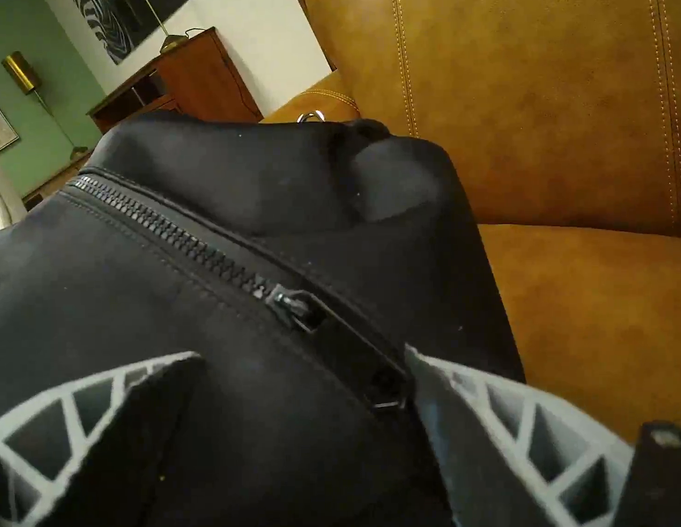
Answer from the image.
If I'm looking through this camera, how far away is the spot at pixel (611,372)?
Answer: around 286 millimetres
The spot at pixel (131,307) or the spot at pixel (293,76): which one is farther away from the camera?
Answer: the spot at pixel (293,76)
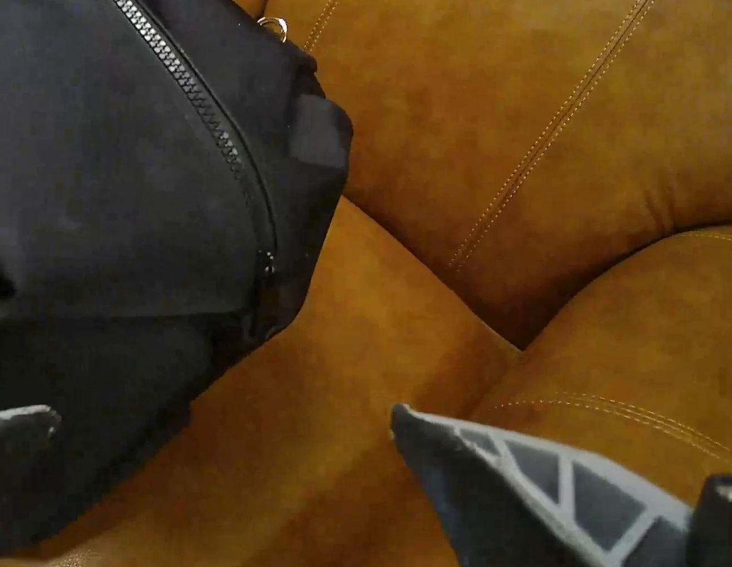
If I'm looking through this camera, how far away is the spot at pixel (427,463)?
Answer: around 106 millimetres
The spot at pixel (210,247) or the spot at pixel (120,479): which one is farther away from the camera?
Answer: the spot at pixel (120,479)
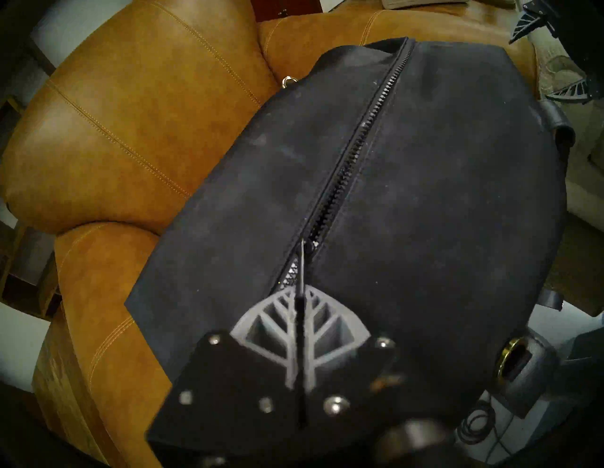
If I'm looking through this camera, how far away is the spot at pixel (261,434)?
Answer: around 45 millimetres
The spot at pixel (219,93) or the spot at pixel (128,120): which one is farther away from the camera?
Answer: the spot at pixel (219,93)
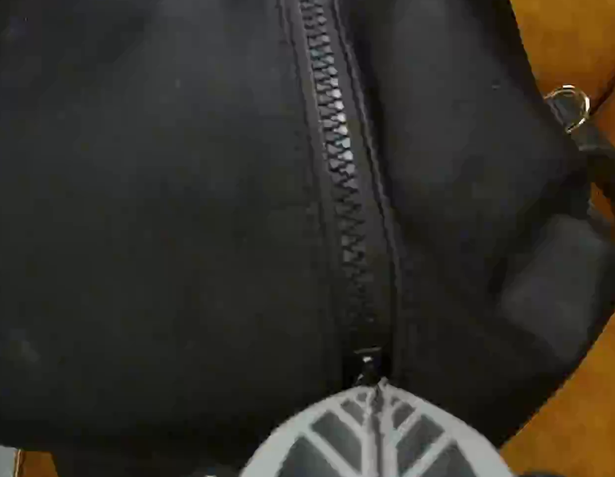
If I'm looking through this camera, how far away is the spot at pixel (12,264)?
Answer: around 123 millimetres
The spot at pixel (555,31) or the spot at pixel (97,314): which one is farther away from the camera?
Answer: the spot at pixel (555,31)
